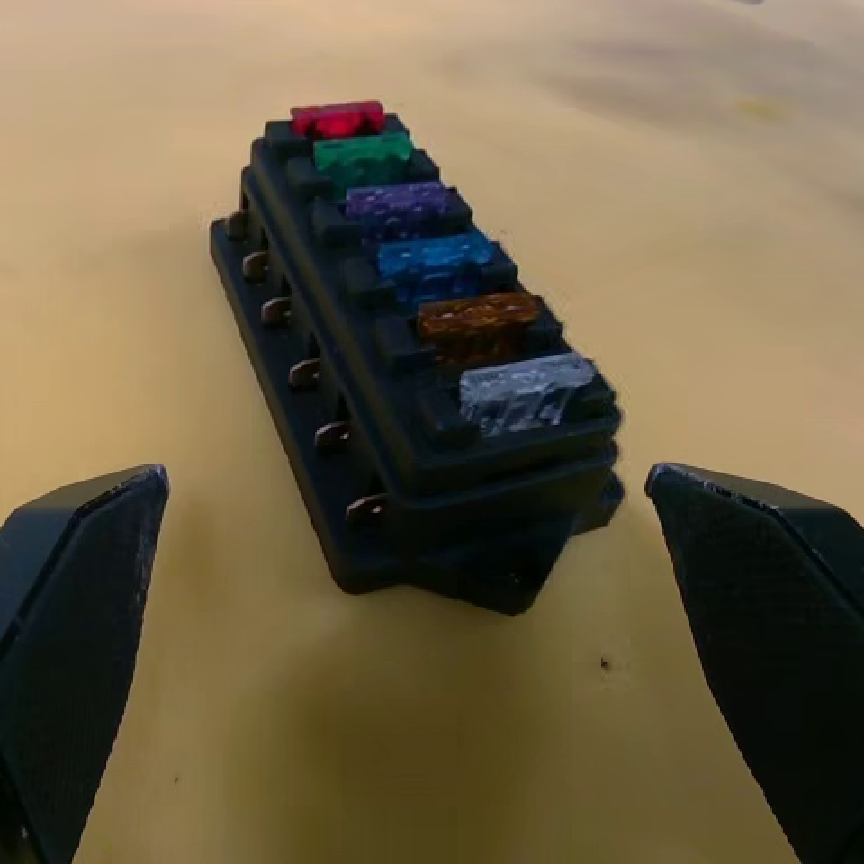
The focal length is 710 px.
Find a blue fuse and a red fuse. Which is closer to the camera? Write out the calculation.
Blue fuse: pixel (436, 269), depth ≈ 11.9 cm
Red fuse: pixel (351, 117), depth ≈ 15.0 cm
Depths: 11.9 < 15.0
Answer: blue fuse
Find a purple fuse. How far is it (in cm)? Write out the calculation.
Pixel: (404, 211)
Edges: (348, 217), (452, 207)
Size in pixels = √((452 − 348)² + (217 − 207)²) = 104 px
Physical size ≈ 2.0 cm
Depth = focal length × physical size / size in pixels = 710 × 2.0 / 104 = 13.7 cm
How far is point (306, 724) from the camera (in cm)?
10.1
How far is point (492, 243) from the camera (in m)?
0.126
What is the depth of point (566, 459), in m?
0.107
